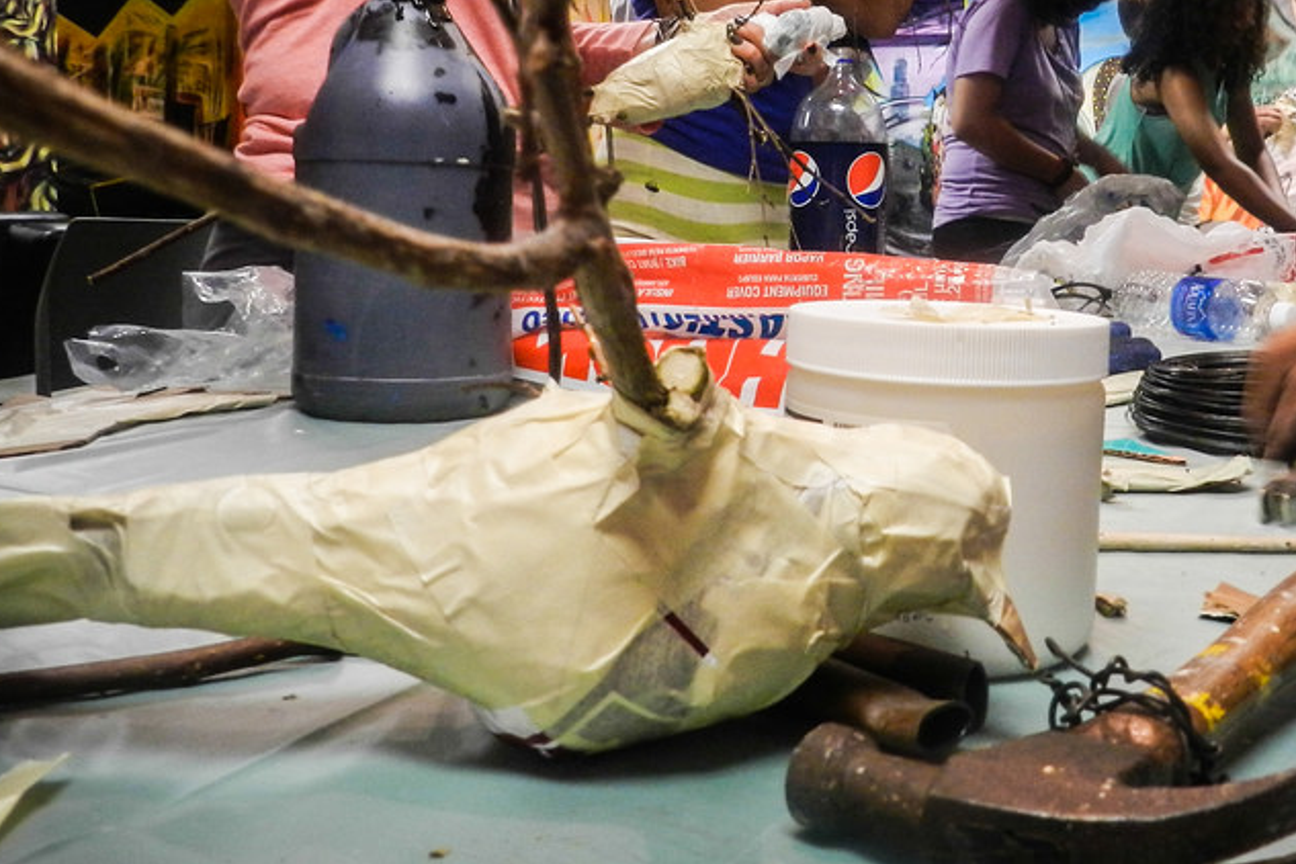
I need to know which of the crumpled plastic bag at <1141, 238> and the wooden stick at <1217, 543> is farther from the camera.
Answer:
crumpled plastic bag
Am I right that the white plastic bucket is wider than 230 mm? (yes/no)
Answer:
no
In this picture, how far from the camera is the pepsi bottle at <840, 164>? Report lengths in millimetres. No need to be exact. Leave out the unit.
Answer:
1506
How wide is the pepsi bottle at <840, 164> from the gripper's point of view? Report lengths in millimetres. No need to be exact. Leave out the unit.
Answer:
100
